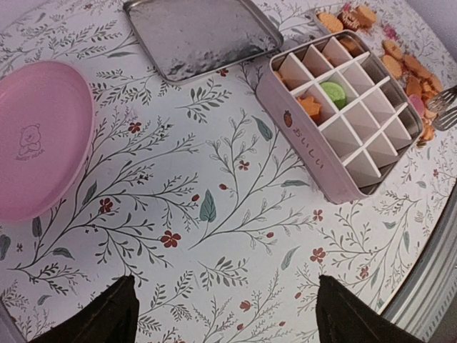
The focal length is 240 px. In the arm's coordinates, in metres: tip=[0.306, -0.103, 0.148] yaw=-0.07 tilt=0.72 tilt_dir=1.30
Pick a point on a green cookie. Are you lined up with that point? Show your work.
Green cookie: pixel (335, 92)
Going straight down, the gripper lands at: (203, 256)
Offset right in the image ~ 0.150 m
Offset up in the image ~ 0.179 m
Image right, in the arm's axes = (cos(yaw), sin(yaw)) = (cos(-0.07), sin(-0.07)) = (0.998, -0.070)
Image up, in the arm's axes = (-sin(yaw), cos(yaw)) = (0.070, 0.998)
Move = offset right * image right + offset up * image up = 0.150 * (0.998, -0.070) + 0.179 * (0.070, 0.998) = (0.162, 0.168) m
Goal = tip + move = (0.306, -0.103) + (0.162, 0.168) = (0.468, 0.065) m
Distance to move = sqrt(0.162**2 + 0.168**2) = 0.233 m
Lined up (within 0.02 m)? 0.233 >= 0.02, so no
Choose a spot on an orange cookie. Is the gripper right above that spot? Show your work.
Orange cookie: pixel (390, 63)
Going straight down, the gripper lands at: (203, 256)
Offset right in the image ~ 0.317 m
Offset up in the image ~ 0.289 m
Image right, in the arm's axes = (cos(yaw), sin(yaw)) = (cos(-0.07), sin(-0.07)) = (0.998, -0.070)
Image up, in the arm's axes = (-sin(yaw), cos(yaw)) = (0.070, 0.998)
Move = offset right * image right + offset up * image up = 0.317 * (0.998, -0.070) + 0.289 * (0.070, 0.998) = (0.337, 0.266) m
Goal = tip + move = (0.306, -0.103) + (0.337, 0.266) = (0.643, 0.163) m
Distance to move = sqrt(0.337**2 + 0.266**2) = 0.429 m
Lined up (within 0.02 m)? 0.429 >= 0.02, so no
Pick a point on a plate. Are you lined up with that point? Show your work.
Plate: pixel (46, 103)
Going straight down, the gripper lands at: (203, 256)
Offset right in the image ~ -0.200 m
Offset up in the image ~ 0.163 m
Image right, in the arm's axes = (cos(yaw), sin(yaw)) = (cos(-0.07), sin(-0.07)) = (0.998, -0.070)
Image up, in the arm's axes = (-sin(yaw), cos(yaw)) = (0.070, 0.998)
Move = offset right * image right + offset up * image up = -0.200 * (0.998, -0.070) + 0.163 * (0.070, 0.998) = (-0.188, 0.177) m
Goal = tip + move = (0.306, -0.103) + (-0.188, 0.177) = (0.118, 0.074) m
Distance to move = sqrt((-0.188)**2 + 0.177**2) = 0.258 m
Lined up (within 0.02 m)? 0.258 >= 0.02, so no
